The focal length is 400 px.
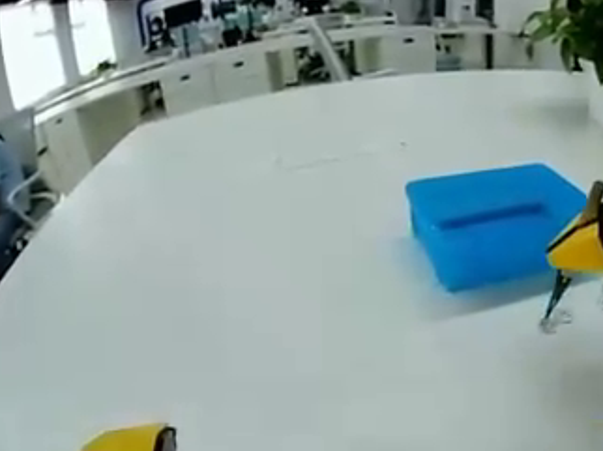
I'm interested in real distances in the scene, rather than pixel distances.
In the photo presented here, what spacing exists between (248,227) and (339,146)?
0.810ft

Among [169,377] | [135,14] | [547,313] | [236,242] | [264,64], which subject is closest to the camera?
[547,313]

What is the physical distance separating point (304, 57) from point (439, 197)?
15.987 ft

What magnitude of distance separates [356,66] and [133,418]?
4.569 metres

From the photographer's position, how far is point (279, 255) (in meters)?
0.417

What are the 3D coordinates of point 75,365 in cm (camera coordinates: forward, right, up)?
(33.3, -23.3, -13.2)

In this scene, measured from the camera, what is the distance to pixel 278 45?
8.506 feet

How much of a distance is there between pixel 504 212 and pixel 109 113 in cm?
340.7

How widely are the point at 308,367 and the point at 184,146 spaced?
0.656 m

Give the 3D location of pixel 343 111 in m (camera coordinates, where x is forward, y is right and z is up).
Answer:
(0.825, 0.084, 0.245)

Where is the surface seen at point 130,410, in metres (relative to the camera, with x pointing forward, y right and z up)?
(0.278, -0.148, -0.145)

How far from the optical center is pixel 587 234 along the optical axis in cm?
19.7

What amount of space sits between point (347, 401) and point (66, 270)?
0.442 meters

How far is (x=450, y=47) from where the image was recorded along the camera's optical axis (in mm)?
3676

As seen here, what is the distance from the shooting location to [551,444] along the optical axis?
0.181 metres

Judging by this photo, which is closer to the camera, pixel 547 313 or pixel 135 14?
pixel 547 313

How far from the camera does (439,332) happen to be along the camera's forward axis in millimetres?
286

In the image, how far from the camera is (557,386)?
21.3 centimetres

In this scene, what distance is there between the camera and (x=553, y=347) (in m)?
0.242

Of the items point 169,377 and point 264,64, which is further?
point 264,64

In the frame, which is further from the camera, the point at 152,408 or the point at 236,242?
the point at 236,242

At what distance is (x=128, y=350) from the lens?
1.109 ft

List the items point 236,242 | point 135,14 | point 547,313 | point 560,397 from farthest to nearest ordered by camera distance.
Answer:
point 135,14, point 236,242, point 547,313, point 560,397
